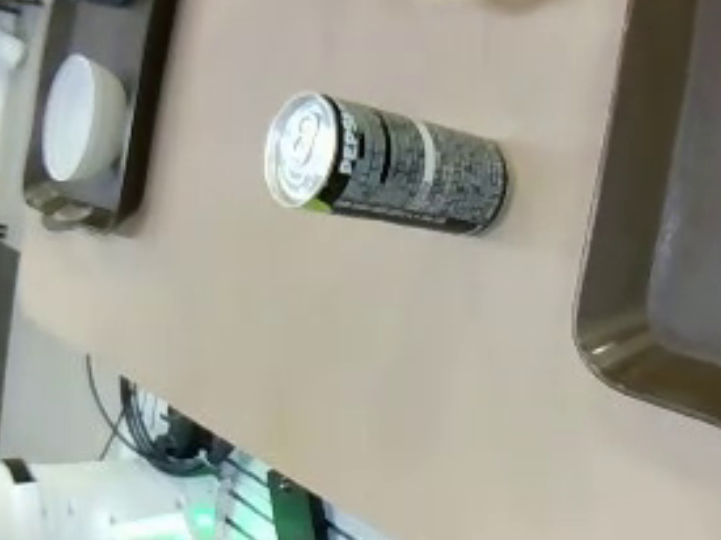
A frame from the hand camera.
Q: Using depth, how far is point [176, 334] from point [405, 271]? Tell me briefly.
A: About 11 inches.
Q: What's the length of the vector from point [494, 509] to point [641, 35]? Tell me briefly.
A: Just about 9 inches.
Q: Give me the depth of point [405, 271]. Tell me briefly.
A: About 21 inches.
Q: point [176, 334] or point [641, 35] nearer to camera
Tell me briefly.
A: That would be point [641, 35].
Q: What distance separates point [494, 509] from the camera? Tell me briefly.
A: I'd say 18 inches.
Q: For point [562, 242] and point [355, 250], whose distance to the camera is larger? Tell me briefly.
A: Probably point [355, 250].
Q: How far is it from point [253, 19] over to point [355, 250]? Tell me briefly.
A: Roughly 9 inches.
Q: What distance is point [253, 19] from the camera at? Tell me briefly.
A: Approximately 27 inches.
